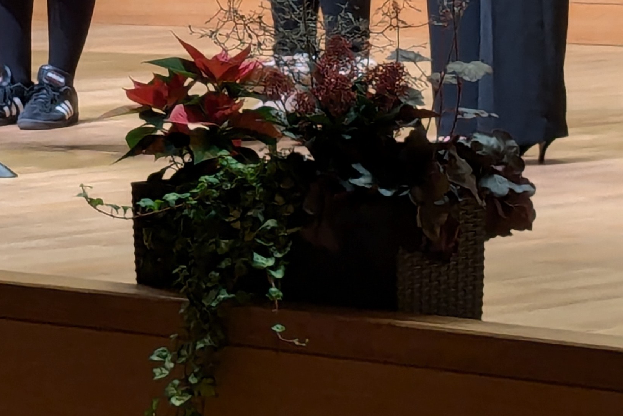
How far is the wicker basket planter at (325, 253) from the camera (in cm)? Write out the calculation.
Edge pixels: (134, 240), (485, 260)
True size ≈ 39.3 cm
Size in pixels = √((485 - 134)² + (260 - 240)²) = 352 px
Focal length ≈ 4080 px
Depth = focal length × true size / size in pixels = 4080 × 39.3 / 352 = 455.5 cm
